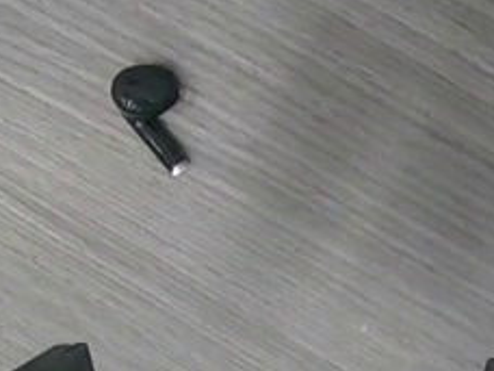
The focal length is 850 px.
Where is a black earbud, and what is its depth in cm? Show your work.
Pixel: (144, 90)
Edge pixels: (142, 65), (152, 153)
Apparent size = √((152 − 142)² + (153 − 65)²) = 89 px
Physical size ≈ 2.4 cm
Depth = focal length × physical size / apparent size = 850 × 2.4 / 89 = 22.9 cm
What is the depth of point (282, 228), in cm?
24.4
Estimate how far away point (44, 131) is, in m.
0.252
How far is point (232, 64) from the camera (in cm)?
23.4
